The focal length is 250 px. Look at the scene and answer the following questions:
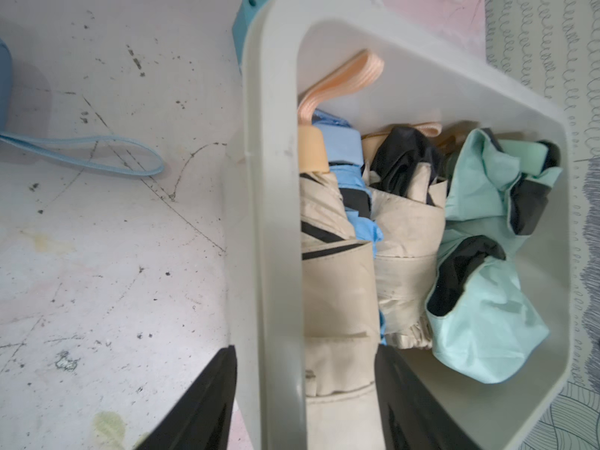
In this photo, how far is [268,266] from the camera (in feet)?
0.228

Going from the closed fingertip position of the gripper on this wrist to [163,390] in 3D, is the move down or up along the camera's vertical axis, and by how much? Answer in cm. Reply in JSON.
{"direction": "down", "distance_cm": 6.4}

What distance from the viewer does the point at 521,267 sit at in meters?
0.240

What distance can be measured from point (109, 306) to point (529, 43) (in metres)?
0.700

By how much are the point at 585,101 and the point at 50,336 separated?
27.20 inches

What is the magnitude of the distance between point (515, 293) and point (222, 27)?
11.83 inches

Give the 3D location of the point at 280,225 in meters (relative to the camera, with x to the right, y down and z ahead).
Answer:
(-0.005, 0.000, 0.071)

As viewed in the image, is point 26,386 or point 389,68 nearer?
point 389,68

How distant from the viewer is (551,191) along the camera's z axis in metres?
0.220

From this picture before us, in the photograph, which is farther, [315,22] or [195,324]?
[195,324]

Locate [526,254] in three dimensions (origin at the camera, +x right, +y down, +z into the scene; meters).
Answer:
(0.216, 0.026, 0.236)

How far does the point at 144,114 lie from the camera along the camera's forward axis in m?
0.177

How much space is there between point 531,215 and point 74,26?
0.342m

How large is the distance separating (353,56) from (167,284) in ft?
0.590

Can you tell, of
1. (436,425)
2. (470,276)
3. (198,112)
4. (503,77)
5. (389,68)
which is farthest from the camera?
(198,112)

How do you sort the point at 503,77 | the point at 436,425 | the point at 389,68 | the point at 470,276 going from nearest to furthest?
the point at 436,425 < the point at 389,68 < the point at 503,77 < the point at 470,276

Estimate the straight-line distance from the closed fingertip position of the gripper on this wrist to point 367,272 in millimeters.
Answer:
48

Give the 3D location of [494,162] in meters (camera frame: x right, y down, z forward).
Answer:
(0.139, -0.042, 0.176)

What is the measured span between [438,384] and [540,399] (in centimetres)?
6.7

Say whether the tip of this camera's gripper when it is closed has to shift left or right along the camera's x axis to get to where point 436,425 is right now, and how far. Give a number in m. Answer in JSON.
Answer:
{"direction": "right", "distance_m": 0.030}

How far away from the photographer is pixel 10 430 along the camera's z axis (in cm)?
15.0

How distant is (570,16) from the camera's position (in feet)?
1.283

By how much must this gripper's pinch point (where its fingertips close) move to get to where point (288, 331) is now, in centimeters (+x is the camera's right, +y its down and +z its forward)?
(-0.6, -2.0, -2.3)

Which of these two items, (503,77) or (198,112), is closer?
(503,77)

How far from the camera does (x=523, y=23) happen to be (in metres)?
0.443

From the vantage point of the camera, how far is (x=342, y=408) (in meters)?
0.108

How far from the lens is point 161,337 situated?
0.187 meters
